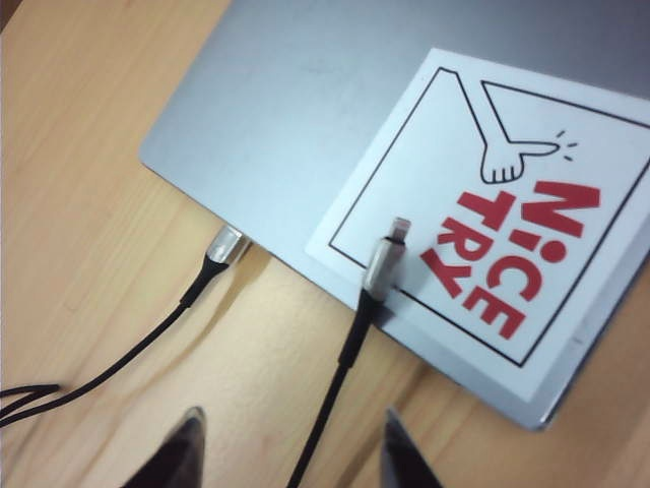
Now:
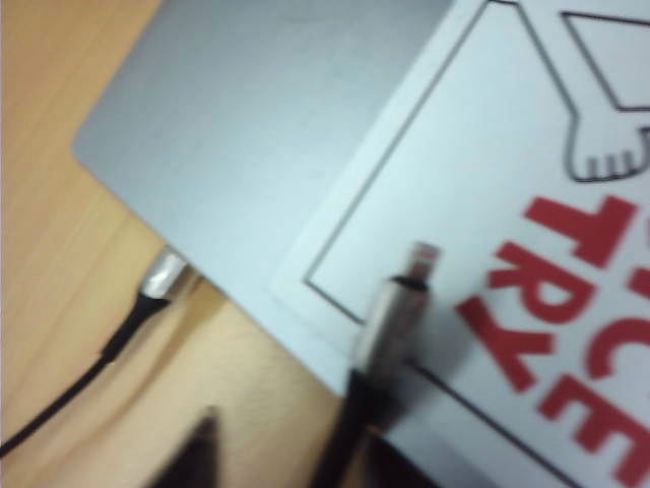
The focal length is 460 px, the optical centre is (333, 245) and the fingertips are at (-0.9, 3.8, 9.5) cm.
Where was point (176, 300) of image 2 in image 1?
[231, 264]
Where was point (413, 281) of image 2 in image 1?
[395, 239]
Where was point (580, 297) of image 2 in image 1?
[485, 246]
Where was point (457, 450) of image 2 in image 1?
[422, 330]
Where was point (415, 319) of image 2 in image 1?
[398, 260]
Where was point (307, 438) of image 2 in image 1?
[330, 346]
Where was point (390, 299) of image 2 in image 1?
[383, 249]
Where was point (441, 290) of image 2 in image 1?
[411, 245]
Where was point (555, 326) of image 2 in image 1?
[472, 262]
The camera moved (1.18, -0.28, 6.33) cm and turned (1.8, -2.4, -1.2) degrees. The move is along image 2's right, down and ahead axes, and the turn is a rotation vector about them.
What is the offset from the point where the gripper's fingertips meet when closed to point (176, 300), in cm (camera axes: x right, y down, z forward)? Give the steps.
Same point in image 1: (231, 264)
Lens distortion: small
Without the rotation = (231, 264) rotated by (-1.8, 2.4, 1.2) degrees = (250, 276)
Disparity in x = 250 - 176 = 74 px
Pixels from centre = 250 - 333 = -83 px
Depth = (focal length * move right - pixels from centre * move ahead) / disparity = (460 * 1.18 - (-83) * 6.33) / 74 = (542.8 - (-525.39)) / 74 = 1068.19 / 74 = 14.4 cm
Right of the camera = (x - centre x) * depth / focal length = (176 - 333) * 14.4 / 460 = -4.9 cm
Down from the camera = (y - centre y) * depth / focal length = (300 - 245) * 14.4 / 460 = 1.7 cm
From the fingertips = (right, down, depth) - fingertips = (-4.9, 1.7, 14.4) - (-0.9, 3.8, 9.5) = (-4.0, -2.1, 4.9) cm
Would the fingertips close on that exact spot? no
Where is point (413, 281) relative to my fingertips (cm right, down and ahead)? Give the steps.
Same point in image 1: (395, 239)
Lens distortion: small
Without the rotation = (395, 239) rotated by (-1.8, 2.4, 1.2) degrees = (415, 255)
Disparity in y = 255 - 281 = -26 px
Pixels from centre = 255 - 245 = 10 px
Depth = (focal length * move down - pixels from centre * move ahead) / disparity = (460 * (-0.28) - 10 * 6.33) / (-26) = (-128.8 - 63.3) / (-26) = -192.1 / (-26) = 7.4 cm
Right of the camera = (x - centre x) * depth / focal length = (413 - 333) * 7.4 / 460 = 1.3 cm
Down from the camera = (y - centre y) * depth / focal length = (281 - 245) * 7.4 / 460 = 0.6 cm
From the fingertips = (right, down, depth) - fingertips = (1.3, 0.6, 7.4) - (-0.9, 3.8, 9.5) = (2.2, -3.2, -2.1) cm
Would the fingertips close on that exact spot? no
